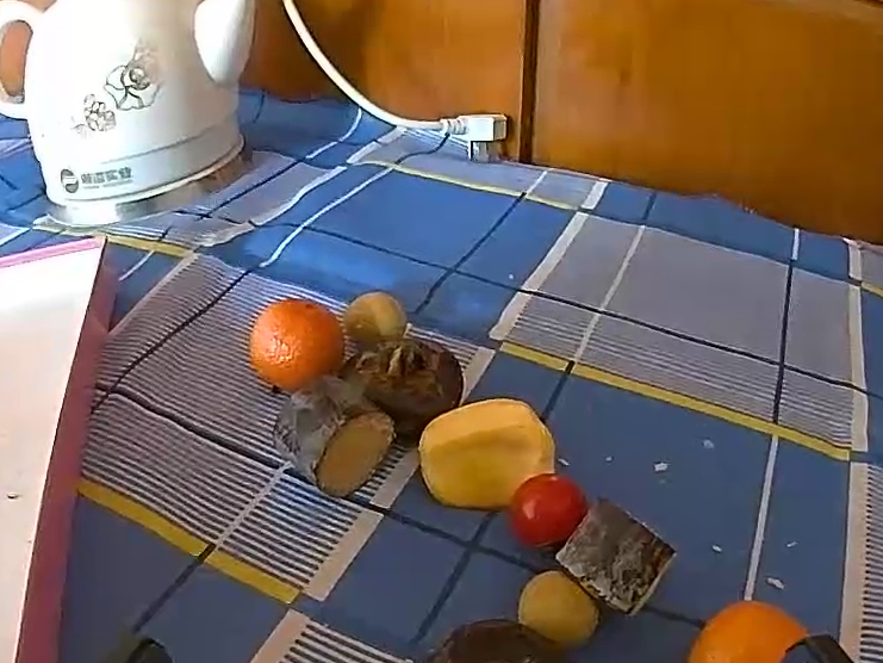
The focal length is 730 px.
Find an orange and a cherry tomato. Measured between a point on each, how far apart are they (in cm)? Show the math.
Orange: at (744, 640), depth ≈ 18.2 cm
Cherry tomato: at (546, 506), depth ≈ 23.7 cm
Difference across the image ≈ 5.9 cm
Depth difference = 23.7 - 18.2 = 5.5 cm
Distance = √(difference across the image² + depth difference²) = √(5.9² + 5.5²) = 8.1 cm
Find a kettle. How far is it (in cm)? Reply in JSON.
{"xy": [135, 64], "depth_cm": 36.8}
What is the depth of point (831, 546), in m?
0.250
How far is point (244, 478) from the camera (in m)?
0.262
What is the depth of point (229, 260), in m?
0.370
